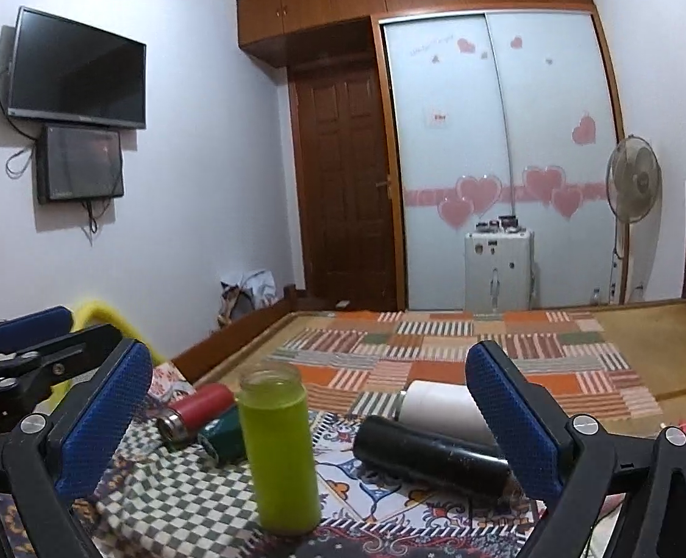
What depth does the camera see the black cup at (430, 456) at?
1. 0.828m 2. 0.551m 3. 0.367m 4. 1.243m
3
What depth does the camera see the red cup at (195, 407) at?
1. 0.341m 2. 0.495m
2
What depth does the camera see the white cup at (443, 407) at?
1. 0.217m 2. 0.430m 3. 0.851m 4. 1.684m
2
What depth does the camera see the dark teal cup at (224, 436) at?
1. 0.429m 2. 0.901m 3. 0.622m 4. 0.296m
1
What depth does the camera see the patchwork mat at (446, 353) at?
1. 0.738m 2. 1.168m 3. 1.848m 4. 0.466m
2
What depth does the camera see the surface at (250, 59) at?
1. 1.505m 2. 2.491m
2
